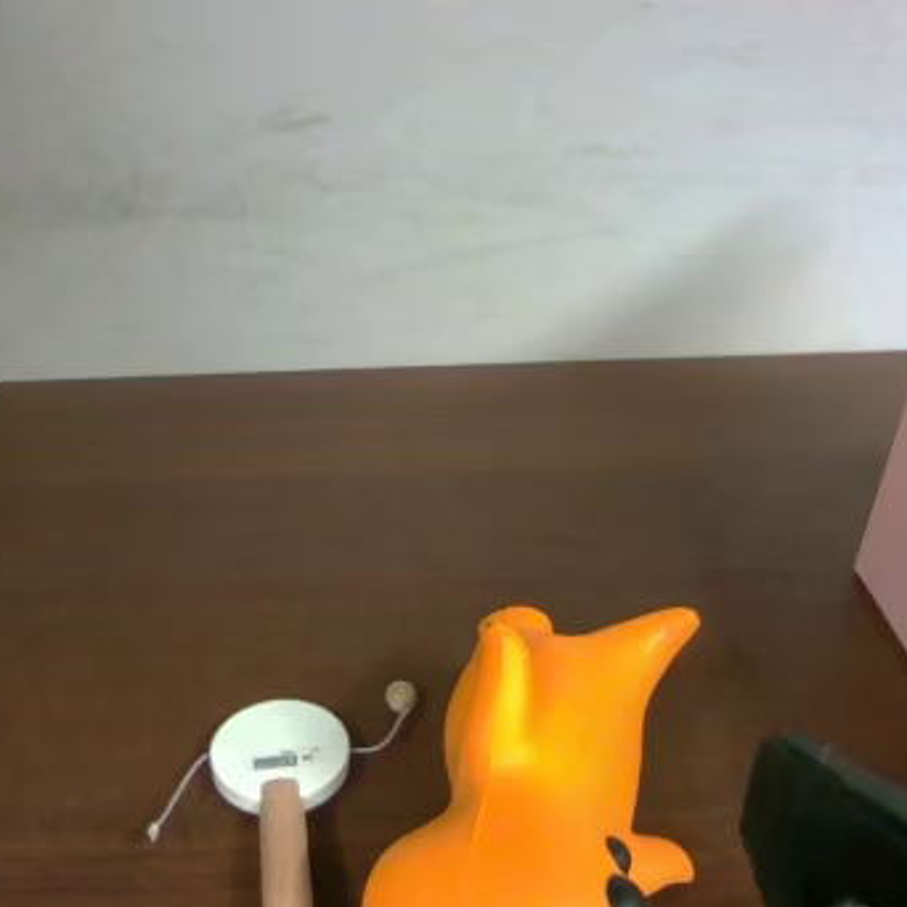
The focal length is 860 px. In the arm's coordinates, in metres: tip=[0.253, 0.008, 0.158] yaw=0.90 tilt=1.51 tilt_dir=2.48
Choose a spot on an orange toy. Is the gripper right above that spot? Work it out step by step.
Orange toy: at (529, 873)
Where the gripper would land: below the picture
Error right in the picture ≈ 0.040 m
Error up in the picture ≈ 0.067 m
Picture right, in the arm's axes = (cos(yaw), sin(yaw)) = (cos(0.90), sin(0.90)) = (0.622, 0.783)
Picture up, in the arm's axes = (-sin(yaw), cos(yaw)) = (-0.783, 0.622)
Move = error right · picture right + error up · picture up = 0.040 · (0.622, 0.783) + 0.067 · (-0.783, 0.622) = (-0.028, 0.073) m
Goal = tip + move = (0.253, 0.008) + (-0.028, 0.073) = (0.225, 0.081) m
Distance to move = √((-0.028)² + 0.073²) = 0.078 m
Lined up (within 0.02 m)? 0.078 ≥ 0.02, so no
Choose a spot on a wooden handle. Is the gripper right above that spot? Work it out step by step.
Wooden handle: at (285, 879)
Where the gripper would land: below the picture
Error right in the picture ≈ -0.024 m
Error up in the picture ≈ 0.097 m
Picture right, in the arm's axes = (cos(yaw), sin(yaw)) = (cos(0.90), sin(0.90)) = (0.622, 0.783)
Picture up, in the arm's axes = (-sin(yaw), cos(yaw)) = (-0.783, 0.622)
Move = error right · picture right + error up · picture up = -0.024 · (0.622, 0.783) + 0.097 · (-0.783, 0.622) = (-0.091, 0.042) m
Goal = tip + move = (0.253, 0.008) + (-0.091, 0.042) = (0.162, 0.050) m
Distance to move = √((-0.091)² + 0.042²) = 0.100 m
Lined up (within 0.02 m)? 0.100 ≥ 0.02, so no
